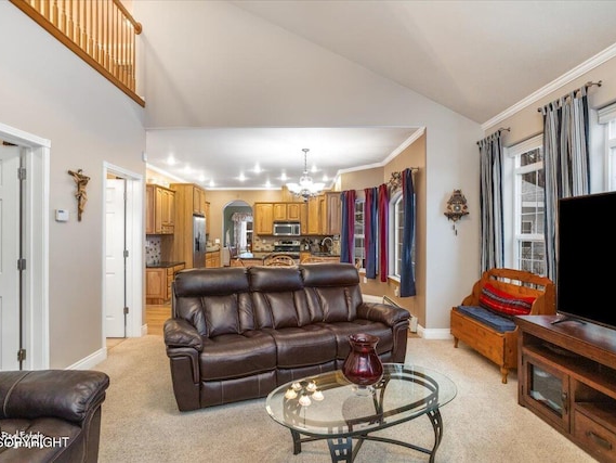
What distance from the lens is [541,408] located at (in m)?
2.55

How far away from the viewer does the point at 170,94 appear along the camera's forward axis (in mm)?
4407

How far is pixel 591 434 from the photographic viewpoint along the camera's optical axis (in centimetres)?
211

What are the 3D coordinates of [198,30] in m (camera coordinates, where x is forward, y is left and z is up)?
(4.34, 1.43, 2.62)

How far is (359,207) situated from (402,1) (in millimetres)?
4462

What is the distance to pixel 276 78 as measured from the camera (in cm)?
439

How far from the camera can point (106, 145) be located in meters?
3.65

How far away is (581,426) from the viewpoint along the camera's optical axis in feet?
7.15

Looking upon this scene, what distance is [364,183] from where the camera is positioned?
704cm

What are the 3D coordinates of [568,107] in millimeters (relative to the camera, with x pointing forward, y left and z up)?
(2909, -2194, 1040)

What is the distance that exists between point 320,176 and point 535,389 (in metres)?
6.35

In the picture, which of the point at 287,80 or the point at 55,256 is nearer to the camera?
the point at 55,256

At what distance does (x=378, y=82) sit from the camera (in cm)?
444

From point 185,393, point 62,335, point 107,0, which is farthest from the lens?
point 107,0

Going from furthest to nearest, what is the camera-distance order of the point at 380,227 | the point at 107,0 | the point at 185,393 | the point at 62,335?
the point at 380,227, the point at 107,0, the point at 62,335, the point at 185,393

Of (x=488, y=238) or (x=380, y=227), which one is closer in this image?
(x=488, y=238)

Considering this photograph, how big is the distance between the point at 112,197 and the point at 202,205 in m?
4.17

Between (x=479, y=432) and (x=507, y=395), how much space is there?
0.76 meters

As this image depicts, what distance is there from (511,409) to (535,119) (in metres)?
2.76

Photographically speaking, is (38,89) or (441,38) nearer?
(38,89)

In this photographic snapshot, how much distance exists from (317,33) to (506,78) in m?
2.17

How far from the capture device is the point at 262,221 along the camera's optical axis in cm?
933

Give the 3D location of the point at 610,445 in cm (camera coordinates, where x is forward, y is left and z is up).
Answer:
(198, -173, -122)
